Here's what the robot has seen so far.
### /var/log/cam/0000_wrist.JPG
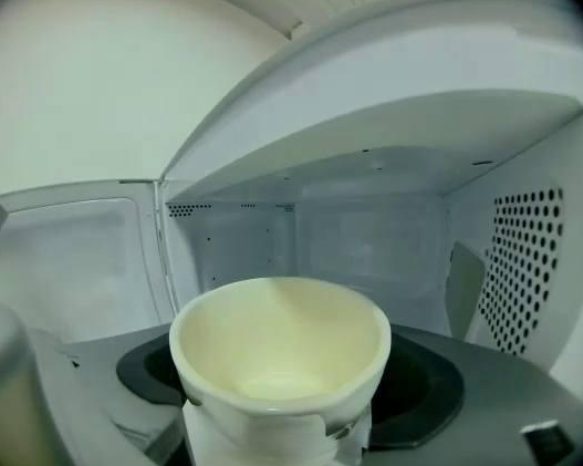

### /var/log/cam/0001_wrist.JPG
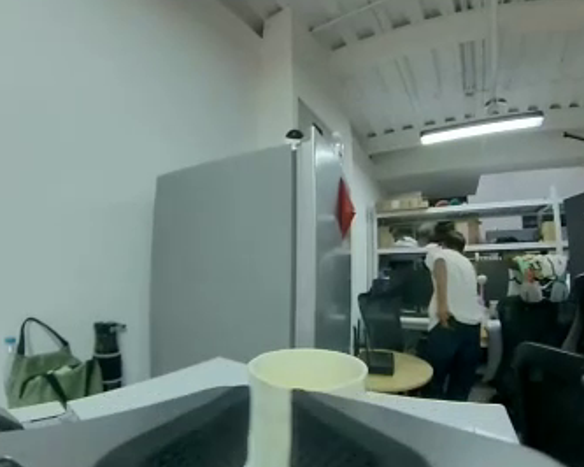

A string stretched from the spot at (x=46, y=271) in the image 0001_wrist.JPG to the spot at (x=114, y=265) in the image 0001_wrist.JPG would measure 221mm.
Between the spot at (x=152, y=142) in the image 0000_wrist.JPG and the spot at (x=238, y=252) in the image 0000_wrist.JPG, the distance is 723mm.
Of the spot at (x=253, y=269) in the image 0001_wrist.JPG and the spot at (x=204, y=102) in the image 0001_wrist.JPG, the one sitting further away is the spot at (x=204, y=102) in the image 0001_wrist.JPG.
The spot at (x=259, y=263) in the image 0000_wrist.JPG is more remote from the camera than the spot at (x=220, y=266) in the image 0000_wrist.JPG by 74mm.
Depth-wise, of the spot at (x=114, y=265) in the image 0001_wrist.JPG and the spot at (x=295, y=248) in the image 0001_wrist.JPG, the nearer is the spot at (x=295, y=248) in the image 0001_wrist.JPG.
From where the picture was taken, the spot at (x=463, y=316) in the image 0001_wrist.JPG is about 1359mm away.
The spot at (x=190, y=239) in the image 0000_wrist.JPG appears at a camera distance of 216mm.
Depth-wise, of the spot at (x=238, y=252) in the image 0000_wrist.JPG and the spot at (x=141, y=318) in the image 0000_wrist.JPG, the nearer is the spot at (x=141, y=318) in the image 0000_wrist.JPG.
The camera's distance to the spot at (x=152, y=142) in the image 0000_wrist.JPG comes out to 549mm.
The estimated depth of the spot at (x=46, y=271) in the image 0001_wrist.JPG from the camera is 586mm.
